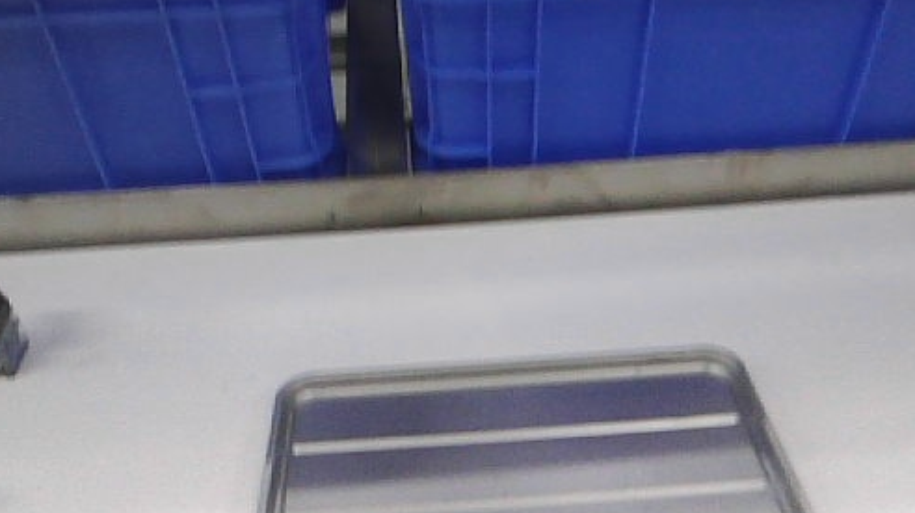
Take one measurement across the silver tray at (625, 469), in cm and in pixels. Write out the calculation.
Real size ≈ 23.7 cm
Edges: (262, 496), (784, 459)
Size in pixels = √((784 − 262)² + (496 − 459)²) = 523 px
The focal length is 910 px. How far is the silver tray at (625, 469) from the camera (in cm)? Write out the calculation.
Distance from the camera = focal length × real size ÷ size in pixels = 910 × 23.7 ÷ 523 = 41.2 cm
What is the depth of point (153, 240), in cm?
59.8
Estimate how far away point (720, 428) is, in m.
0.440
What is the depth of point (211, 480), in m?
0.429
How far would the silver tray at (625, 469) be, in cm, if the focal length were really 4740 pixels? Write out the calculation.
Distance from the camera = focal length × real size ÷ size in pixels = 4740 × 23.7 ÷ 523 = 214.8 cm
